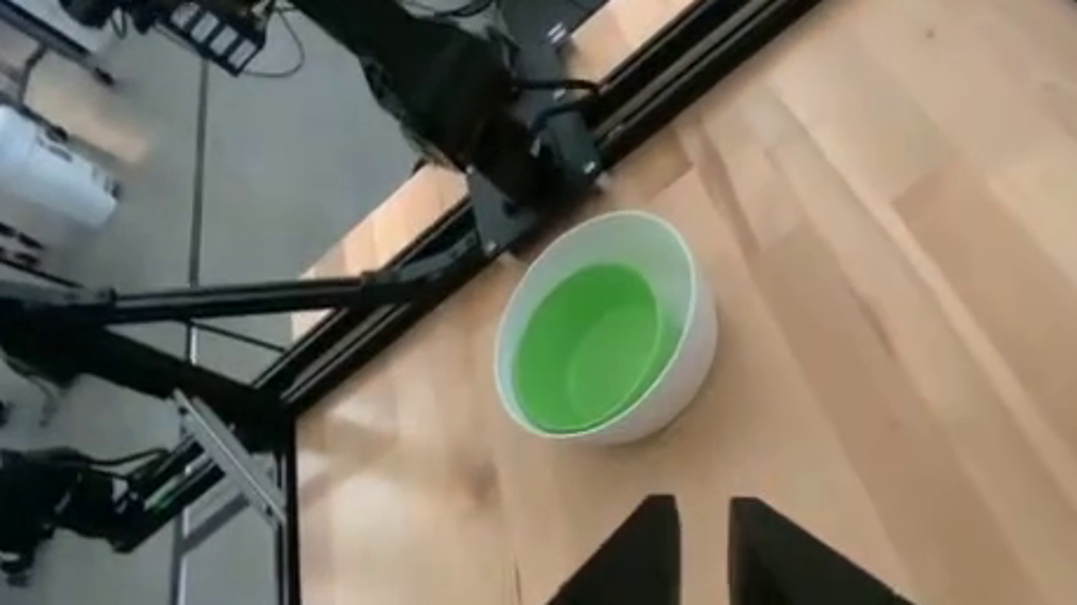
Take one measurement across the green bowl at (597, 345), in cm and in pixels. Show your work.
Real size ≈ 11.9 cm
Edges: (522, 409), (652, 294)
Size in pixels = √((652 - 522)² + (409 - 294)²) = 174 px
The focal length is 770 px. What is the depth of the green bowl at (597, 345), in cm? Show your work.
Distance from the camera = focal length × real size / size in pixels = 770 × 11.9 / 174 = 52.7 cm
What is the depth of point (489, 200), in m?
0.655
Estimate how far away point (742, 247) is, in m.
0.517
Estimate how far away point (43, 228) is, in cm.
382.4
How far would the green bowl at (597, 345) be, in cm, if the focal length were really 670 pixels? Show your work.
Distance from the camera = focal length × real size / size in pixels = 670 × 11.9 / 174 = 45.8 cm
